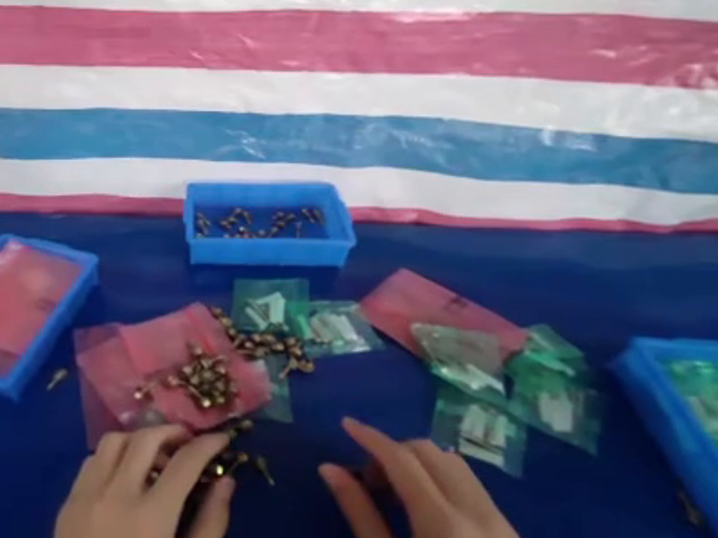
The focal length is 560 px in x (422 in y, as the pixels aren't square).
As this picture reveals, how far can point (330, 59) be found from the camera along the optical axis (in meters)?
0.459

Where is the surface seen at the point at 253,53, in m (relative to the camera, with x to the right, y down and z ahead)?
(-0.073, -0.226, 0.433)

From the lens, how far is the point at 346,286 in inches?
26.62

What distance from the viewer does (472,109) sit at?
53.3 centimetres

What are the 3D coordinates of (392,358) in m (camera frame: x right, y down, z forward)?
(0.020, 0.086, 0.518)

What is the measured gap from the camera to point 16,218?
1.821ft

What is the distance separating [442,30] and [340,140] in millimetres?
158

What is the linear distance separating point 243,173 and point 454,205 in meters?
0.212

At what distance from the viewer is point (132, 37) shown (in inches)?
15.42

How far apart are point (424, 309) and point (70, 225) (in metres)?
0.358

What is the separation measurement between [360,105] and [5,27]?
12.86 inches

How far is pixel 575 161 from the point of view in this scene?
0.585m

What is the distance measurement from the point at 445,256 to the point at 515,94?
23.2 cm

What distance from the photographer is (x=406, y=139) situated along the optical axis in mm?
561

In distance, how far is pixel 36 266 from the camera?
44.1cm

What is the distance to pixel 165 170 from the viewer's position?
524mm

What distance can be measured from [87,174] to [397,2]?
13.69 inches

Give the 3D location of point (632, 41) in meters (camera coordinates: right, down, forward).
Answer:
(0.217, -0.238, 0.499)
